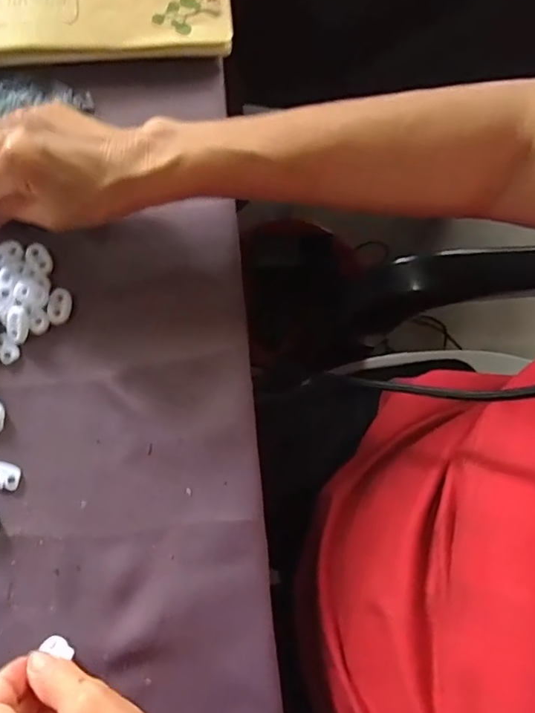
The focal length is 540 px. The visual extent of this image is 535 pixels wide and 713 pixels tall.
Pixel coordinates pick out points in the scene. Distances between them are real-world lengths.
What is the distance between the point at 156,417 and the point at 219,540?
8.2 cm

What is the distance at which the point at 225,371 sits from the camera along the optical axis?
34.5cm

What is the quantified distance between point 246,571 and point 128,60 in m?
0.356

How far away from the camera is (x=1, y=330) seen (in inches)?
12.68

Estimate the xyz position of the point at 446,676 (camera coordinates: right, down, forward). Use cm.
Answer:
(8.6, 16.6, 29.6)

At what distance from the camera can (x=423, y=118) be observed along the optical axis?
0.314 m

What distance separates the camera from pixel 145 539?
1.011ft

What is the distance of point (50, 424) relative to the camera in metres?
0.316

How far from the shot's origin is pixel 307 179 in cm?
32.5

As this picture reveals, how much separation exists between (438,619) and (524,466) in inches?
3.68

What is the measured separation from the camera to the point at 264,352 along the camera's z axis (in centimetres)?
86.4

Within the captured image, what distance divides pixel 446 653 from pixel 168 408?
0.654 feet

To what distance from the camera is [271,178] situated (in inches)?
12.81

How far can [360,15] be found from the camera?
1.894 feet

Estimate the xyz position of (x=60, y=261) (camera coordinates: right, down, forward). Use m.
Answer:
(-0.142, -0.062, 0.344)

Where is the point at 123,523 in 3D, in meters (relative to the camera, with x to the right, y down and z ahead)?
(-0.089, 0.101, 0.308)

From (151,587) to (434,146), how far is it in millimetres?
290
